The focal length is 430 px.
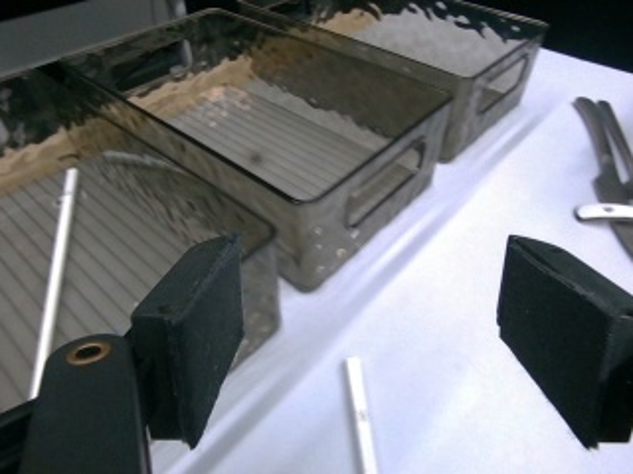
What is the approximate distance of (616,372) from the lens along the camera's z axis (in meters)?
0.07

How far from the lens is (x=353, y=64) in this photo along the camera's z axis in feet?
1.09

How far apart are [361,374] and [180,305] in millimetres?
182

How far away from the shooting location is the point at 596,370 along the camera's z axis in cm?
6.7

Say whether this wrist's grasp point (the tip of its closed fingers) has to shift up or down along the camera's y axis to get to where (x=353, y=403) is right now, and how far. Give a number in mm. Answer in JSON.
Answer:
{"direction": "down", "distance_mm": 80}

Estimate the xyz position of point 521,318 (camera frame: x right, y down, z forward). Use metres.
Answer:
(0.043, 0.017, 0.088)

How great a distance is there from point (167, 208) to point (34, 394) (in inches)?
4.98

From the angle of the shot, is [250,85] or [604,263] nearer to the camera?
[604,263]

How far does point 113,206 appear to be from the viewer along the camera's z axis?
0.33m

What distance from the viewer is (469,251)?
0.966 feet

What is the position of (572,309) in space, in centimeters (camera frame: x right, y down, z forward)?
(4.5, 1.3, 7.2)

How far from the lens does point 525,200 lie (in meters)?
0.33

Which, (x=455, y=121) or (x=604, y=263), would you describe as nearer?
(x=604, y=263)

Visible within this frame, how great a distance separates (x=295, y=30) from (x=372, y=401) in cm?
31.6

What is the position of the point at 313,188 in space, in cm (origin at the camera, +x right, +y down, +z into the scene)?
(-0.2, -3.8, 33.9)

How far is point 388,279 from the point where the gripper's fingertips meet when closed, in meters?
0.17

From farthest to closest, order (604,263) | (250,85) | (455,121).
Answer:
(250,85) > (455,121) > (604,263)

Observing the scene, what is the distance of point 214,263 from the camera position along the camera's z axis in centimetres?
8.6

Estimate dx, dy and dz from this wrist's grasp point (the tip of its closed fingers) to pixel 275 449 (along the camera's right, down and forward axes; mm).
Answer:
(-34, 96, 97)

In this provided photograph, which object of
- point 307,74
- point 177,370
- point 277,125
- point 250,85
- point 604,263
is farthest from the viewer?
point 250,85

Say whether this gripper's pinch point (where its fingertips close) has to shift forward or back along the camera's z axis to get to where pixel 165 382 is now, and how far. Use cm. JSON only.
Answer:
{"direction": "back", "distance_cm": 4.3}

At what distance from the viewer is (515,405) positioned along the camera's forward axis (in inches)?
8.73

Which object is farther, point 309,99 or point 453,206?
point 309,99

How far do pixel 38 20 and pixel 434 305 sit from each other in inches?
65.53

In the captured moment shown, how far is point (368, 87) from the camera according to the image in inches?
13.21

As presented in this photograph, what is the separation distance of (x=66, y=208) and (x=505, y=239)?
0.32m

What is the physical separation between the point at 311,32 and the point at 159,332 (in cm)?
36.3
